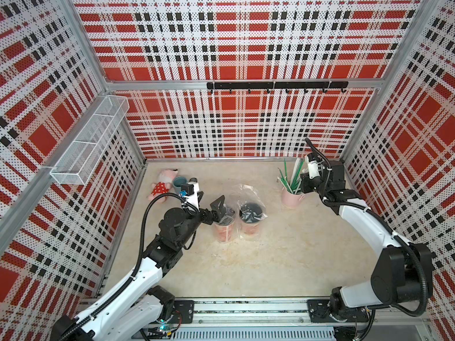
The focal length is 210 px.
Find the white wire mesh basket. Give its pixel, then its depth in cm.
(89, 140), 77.5 cm
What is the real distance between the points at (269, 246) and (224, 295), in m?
0.26
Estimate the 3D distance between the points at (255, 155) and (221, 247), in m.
0.60
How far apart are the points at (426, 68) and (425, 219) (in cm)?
52.8
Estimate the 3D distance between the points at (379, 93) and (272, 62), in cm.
49.4
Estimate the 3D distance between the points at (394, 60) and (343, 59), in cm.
19.6
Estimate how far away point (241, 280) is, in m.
0.82
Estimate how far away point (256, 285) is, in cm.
81.4
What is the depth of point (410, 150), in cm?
80.4
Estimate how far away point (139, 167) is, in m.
1.26
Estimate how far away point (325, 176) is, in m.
0.67
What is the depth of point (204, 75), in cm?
90.0
